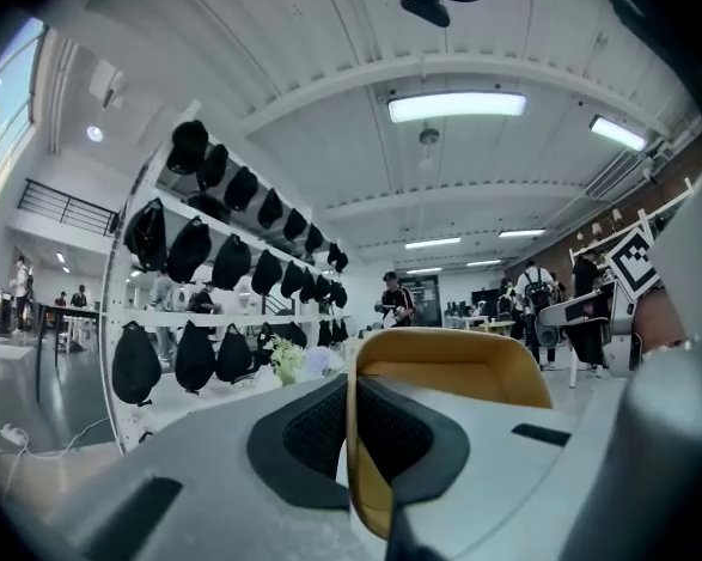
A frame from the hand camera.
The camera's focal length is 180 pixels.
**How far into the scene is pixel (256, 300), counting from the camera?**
About 364 cm

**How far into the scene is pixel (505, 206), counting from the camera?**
About 279 cm

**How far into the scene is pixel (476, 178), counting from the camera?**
About 223 cm

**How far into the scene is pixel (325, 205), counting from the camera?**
About 294 cm

